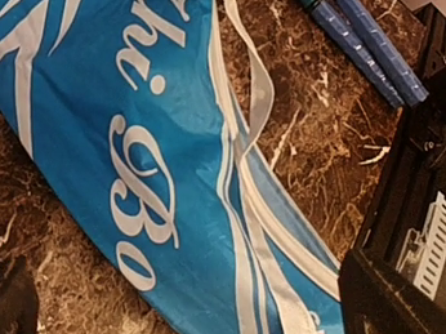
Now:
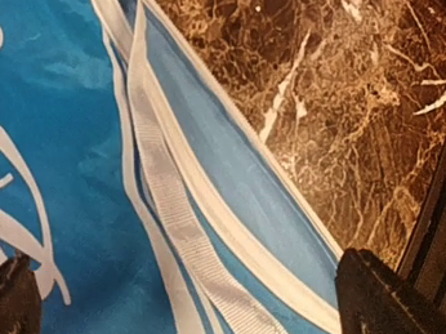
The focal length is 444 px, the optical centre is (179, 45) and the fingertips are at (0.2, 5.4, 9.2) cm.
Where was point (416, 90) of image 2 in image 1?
[361, 150]
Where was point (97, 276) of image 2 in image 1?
[196, 235]
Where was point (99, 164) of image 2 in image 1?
[207, 174]
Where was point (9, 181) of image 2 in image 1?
[155, 172]
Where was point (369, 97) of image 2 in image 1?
[332, 149]
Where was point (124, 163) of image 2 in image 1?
[220, 177]
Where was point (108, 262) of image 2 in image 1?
[204, 228]
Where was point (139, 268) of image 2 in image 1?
[221, 235]
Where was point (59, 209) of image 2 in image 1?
[182, 193]
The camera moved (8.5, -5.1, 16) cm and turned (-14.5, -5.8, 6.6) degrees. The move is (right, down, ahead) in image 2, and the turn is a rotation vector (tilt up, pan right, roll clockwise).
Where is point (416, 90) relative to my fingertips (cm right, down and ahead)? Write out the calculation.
Same point in image 1: (361, 150)
Lens distortion: too large to triangulate
Depth by eye ≈ 25.3 cm
Right of the camera ≈ 15.1 cm
Down from the camera ≈ 2.9 cm
Offset = (right, down, depth) - fingertips = (15.1, 2.9, 25.3) - (0.2, 5.4, 9.2) = (14.9, -2.5, 16.1) cm
Between the fingers? no
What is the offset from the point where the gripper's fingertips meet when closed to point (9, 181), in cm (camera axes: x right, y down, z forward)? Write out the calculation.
Same point in image 1: (155, 172)
Lens distortion: too large to triangulate
Depth by eye ≈ 16.7 cm
Right of the camera ≈ -7.0 cm
Down from the camera ≈ 5.6 cm
Offset = (right, down, depth) - fingertips = (-7.0, 5.6, 16.7) - (0.2, 5.4, 9.2) = (-7.2, 0.2, 7.5) cm
Between the fingers? no
